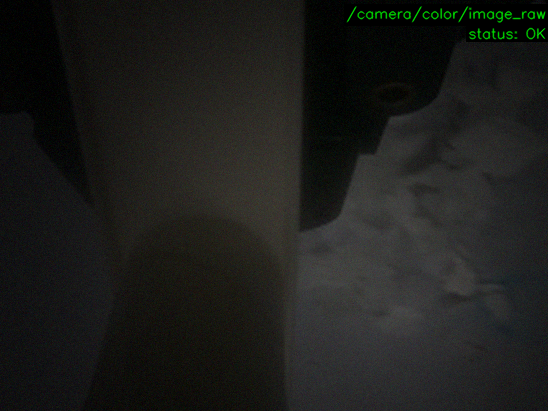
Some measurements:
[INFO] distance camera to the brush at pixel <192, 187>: 8.5 cm
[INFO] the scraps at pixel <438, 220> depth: 22.9 cm
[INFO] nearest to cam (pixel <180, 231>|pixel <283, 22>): pixel <283, 22>
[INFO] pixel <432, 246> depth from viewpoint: 23.8 cm
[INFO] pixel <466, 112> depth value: 19.9 cm
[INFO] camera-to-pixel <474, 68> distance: 18.9 cm
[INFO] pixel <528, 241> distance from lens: 22.7 cm
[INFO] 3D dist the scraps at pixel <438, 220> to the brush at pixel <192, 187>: 16.4 cm
